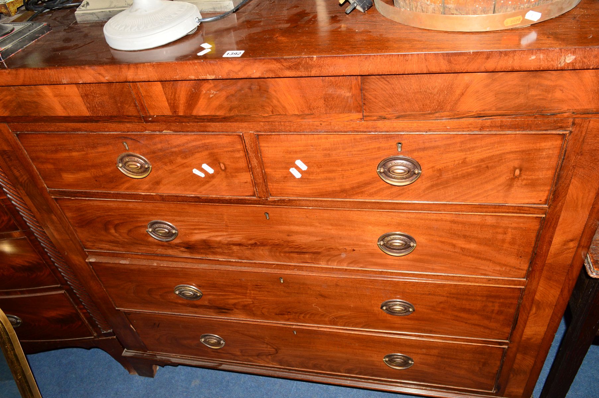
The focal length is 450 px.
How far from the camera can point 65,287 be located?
1.28m

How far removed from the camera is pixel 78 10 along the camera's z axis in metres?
1.04

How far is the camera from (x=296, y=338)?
4.07 feet

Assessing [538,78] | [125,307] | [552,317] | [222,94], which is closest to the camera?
[538,78]

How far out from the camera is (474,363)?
1147 mm

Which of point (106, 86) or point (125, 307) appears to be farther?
point (125, 307)

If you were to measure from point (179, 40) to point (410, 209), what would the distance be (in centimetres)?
57

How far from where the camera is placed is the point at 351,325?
1.16m

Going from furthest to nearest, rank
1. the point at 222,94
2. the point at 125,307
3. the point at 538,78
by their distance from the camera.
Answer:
the point at 125,307 > the point at 222,94 > the point at 538,78

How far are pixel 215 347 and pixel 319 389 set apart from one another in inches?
14.7

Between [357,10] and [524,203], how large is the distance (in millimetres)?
501

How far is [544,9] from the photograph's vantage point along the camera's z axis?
734 mm

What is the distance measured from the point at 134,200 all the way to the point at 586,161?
3.00 feet

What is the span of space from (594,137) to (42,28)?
113 cm

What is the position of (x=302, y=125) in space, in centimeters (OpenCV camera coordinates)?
(0, -14, 84)

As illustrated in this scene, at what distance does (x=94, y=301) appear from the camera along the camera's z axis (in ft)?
4.31

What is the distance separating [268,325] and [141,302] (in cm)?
36

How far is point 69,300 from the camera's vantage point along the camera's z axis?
1309 millimetres

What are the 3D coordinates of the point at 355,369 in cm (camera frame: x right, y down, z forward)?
(16, 48, 128)

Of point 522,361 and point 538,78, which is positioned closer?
point 538,78

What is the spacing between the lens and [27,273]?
124 centimetres

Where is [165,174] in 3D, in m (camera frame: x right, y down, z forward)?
(-0.29, -0.05, 0.98)

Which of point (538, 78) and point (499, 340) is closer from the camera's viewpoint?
point (538, 78)
